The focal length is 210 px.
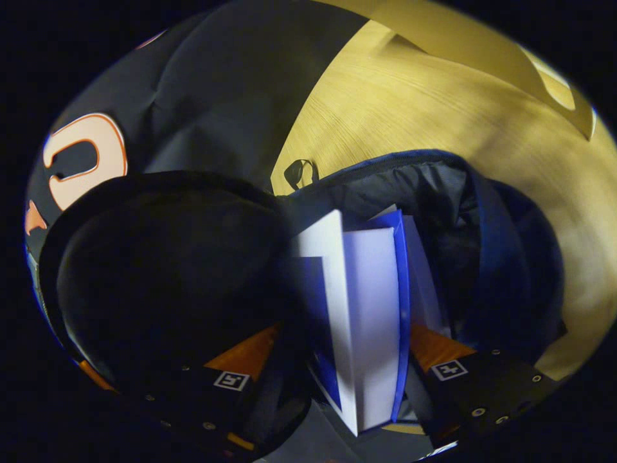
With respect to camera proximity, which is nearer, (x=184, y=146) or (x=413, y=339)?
(x=413, y=339)

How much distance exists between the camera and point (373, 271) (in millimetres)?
78

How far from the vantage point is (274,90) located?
0.358 m

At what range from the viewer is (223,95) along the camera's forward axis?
0.319 meters

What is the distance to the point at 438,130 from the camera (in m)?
0.155

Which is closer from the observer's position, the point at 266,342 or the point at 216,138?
the point at 266,342

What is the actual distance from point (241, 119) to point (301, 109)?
14.1 cm

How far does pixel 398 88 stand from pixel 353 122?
95 millimetres

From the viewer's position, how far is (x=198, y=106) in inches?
12.03

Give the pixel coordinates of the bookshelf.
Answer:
[492,51]

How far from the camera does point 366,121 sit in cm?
24.1

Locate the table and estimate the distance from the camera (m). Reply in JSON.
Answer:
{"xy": [428, 108], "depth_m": 0.158}

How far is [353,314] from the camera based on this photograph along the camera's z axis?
2.87 inches

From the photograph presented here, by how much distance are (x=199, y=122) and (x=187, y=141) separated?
0.051 metres

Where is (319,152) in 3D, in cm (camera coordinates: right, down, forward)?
(1.7, -16.5, 34.8)

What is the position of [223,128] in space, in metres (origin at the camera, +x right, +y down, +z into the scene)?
(-0.190, -0.253, 0.365)

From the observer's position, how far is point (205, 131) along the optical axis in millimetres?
351

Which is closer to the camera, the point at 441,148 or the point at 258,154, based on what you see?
the point at 441,148
